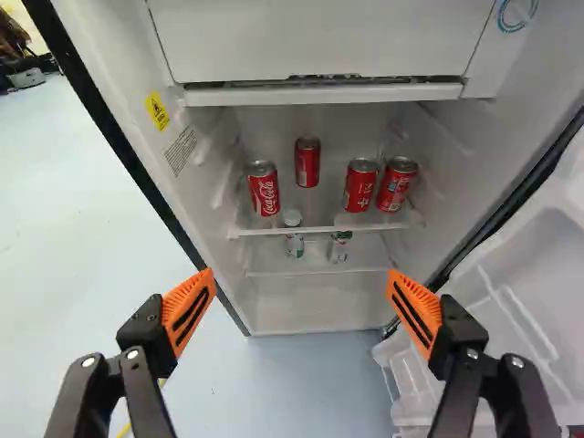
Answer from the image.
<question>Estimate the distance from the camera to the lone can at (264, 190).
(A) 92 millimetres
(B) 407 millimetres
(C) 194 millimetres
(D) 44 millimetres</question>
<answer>B</answer>
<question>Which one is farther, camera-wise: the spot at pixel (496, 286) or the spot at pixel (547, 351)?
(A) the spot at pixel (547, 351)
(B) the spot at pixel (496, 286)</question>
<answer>B</answer>
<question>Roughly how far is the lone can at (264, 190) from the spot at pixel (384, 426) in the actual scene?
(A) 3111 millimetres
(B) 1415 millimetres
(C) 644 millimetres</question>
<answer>C</answer>
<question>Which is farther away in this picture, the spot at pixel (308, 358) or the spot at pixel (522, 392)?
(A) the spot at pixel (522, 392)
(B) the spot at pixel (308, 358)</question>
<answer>B</answer>
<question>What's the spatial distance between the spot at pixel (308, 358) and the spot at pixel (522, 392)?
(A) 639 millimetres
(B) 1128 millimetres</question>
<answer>A</answer>
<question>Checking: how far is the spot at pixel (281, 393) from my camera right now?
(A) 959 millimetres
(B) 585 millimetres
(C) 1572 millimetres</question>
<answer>B</answer>
